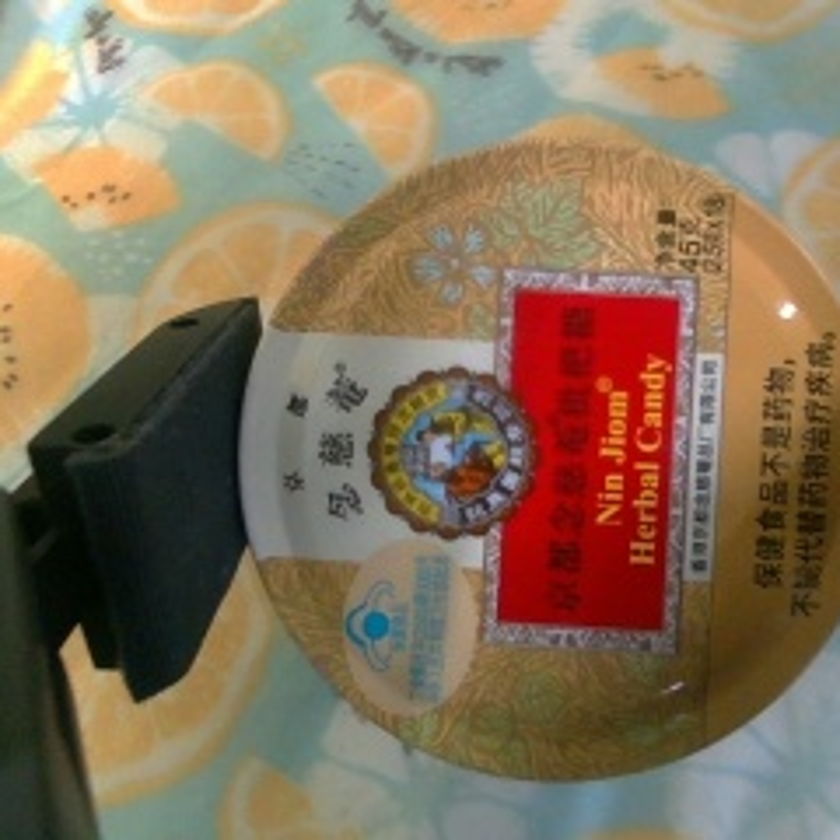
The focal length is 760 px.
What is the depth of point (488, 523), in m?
0.072
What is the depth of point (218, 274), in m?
0.153
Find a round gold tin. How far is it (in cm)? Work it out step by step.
Pixel: (558, 456)
Endpoints: (561, 145), (561, 778)
Size in the image = 778 - 145 = 633 px
True size: about 6.1 cm
Distance = focal length * true size / size in the image = 760 * 6.1 / 633 = 7.3 cm
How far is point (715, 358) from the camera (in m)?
0.073
